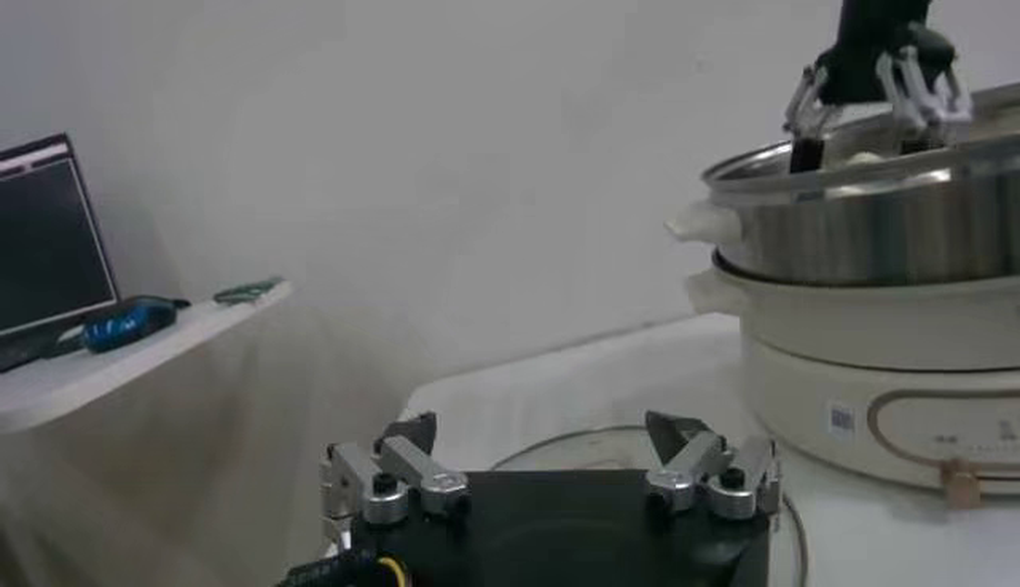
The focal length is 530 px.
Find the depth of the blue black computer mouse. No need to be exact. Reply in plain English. The camera is 0.48 meters from the blue black computer mouse.
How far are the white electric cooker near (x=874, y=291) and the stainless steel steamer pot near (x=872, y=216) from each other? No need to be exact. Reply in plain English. About 0.04 meters apart.
